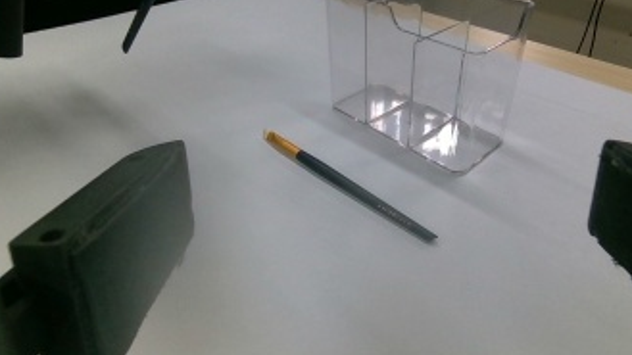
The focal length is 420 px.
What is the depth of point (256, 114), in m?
0.34
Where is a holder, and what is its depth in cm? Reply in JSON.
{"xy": [429, 62], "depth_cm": 24.6}
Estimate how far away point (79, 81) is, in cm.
39.0
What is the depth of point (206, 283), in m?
0.21
